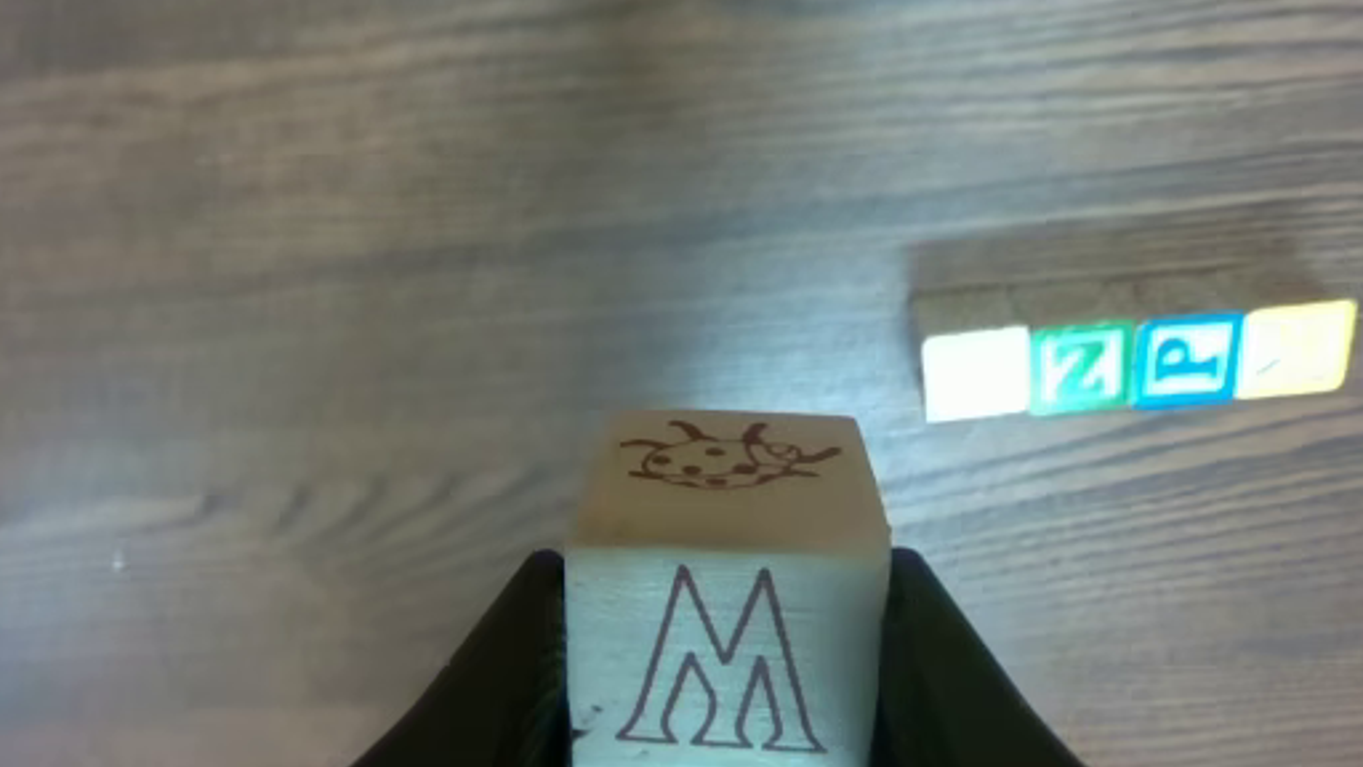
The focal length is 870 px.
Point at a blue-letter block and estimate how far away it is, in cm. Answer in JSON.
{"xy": [1188, 344], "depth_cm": 25.3}
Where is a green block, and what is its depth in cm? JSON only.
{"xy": [1082, 355], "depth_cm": 25.6}
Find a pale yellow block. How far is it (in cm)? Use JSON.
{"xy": [1295, 360], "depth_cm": 25.3}
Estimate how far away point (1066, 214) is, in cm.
26.9
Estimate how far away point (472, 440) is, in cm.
31.9
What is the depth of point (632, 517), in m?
0.08
